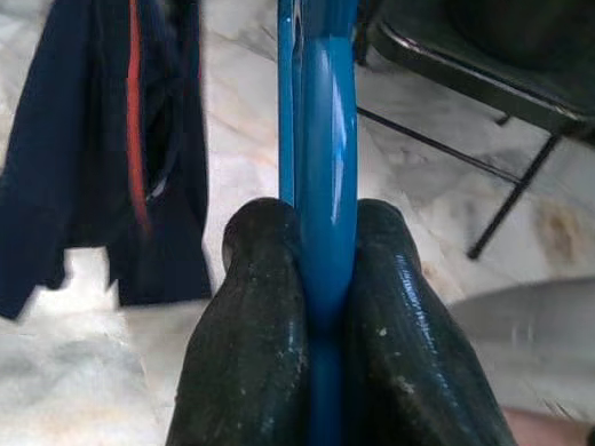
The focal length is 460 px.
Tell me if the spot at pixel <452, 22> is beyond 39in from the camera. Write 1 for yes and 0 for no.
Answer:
0
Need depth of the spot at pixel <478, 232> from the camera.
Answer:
Roughly 1026mm from the viewpoint.
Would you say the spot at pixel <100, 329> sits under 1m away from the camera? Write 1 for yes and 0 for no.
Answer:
1
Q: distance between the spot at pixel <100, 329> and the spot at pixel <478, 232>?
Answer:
About 788mm.
